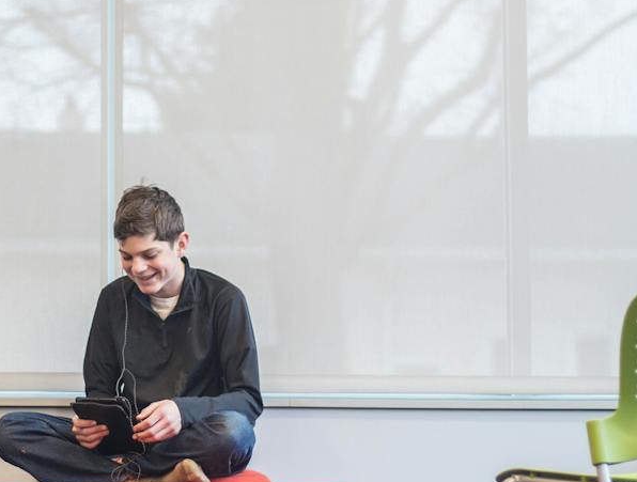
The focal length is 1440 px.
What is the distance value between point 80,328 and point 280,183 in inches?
30.6

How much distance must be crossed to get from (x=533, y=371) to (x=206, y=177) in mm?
1193

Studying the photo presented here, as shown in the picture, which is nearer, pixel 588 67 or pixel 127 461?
pixel 127 461

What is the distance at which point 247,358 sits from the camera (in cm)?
407

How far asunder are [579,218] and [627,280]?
0.25m

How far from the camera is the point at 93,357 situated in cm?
412

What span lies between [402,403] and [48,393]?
109 centimetres

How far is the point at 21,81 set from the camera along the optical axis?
447 centimetres

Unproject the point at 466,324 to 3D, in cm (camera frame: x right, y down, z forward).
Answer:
(46, 26, 461)

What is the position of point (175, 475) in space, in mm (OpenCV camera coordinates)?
(-379, 623, 3813)

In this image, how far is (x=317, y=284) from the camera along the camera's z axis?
4.54m

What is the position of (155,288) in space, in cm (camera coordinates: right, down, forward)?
(-46, 13, 405)

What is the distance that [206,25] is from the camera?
15.0 feet

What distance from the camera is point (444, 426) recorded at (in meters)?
4.51

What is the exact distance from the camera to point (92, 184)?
4463 mm

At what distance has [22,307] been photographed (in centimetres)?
441

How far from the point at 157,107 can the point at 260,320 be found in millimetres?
745

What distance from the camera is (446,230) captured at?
4626mm

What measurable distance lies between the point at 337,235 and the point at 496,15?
0.88 metres
